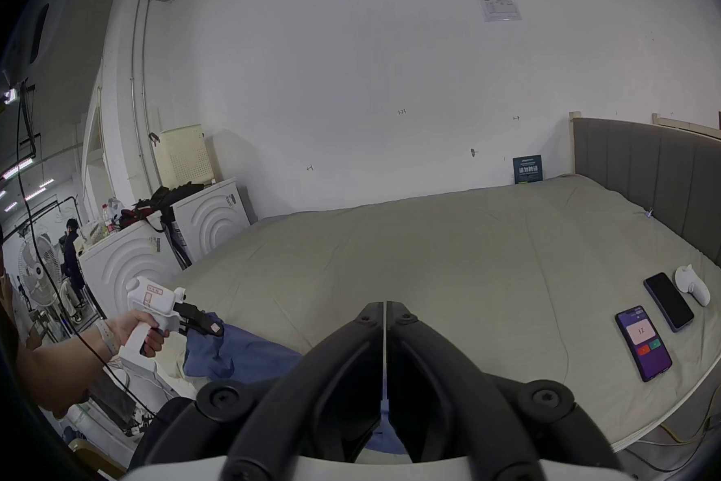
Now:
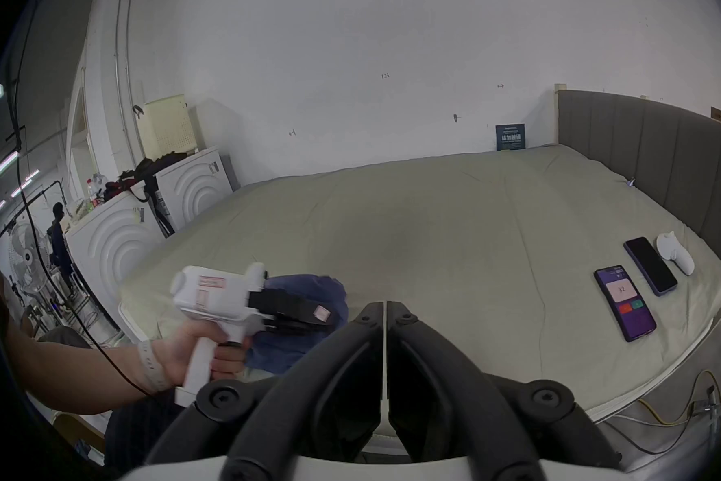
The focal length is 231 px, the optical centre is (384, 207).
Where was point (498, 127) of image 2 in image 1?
[515, 160]
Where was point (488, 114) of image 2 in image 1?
[504, 146]
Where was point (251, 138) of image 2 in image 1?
[269, 171]
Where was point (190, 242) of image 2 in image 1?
[208, 277]
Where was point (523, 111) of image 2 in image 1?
[539, 142]
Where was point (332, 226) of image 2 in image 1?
[355, 271]
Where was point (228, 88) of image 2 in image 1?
[245, 120]
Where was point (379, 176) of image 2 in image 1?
[399, 214]
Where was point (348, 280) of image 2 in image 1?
hidden
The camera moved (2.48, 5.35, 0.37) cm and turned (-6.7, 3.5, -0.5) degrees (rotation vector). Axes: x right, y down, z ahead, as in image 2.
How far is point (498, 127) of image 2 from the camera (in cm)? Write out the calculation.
In image 1: (515, 160)
Lens distortion: too large to triangulate
Estimated depth ≈ 113.3 cm
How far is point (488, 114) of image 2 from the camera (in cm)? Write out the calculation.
In image 1: (504, 146)
Lens distortion: too large to triangulate
Estimated depth ≈ 111.2 cm
